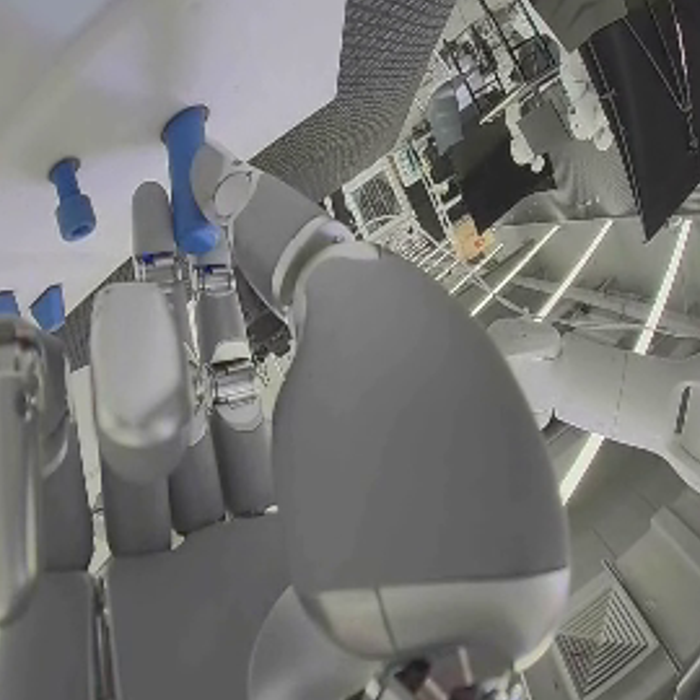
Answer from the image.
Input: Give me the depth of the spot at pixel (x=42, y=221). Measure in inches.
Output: 3.9 inches
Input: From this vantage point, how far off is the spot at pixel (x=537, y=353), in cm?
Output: 41.5 centimetres
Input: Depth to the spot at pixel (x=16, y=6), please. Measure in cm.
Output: 3.3 centimetres
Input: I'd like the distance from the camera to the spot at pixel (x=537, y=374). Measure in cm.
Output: 42.2 centimetres
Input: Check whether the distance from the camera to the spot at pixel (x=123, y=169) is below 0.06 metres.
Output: No
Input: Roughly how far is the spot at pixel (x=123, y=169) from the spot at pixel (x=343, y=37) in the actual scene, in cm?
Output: 12.0 centimetres
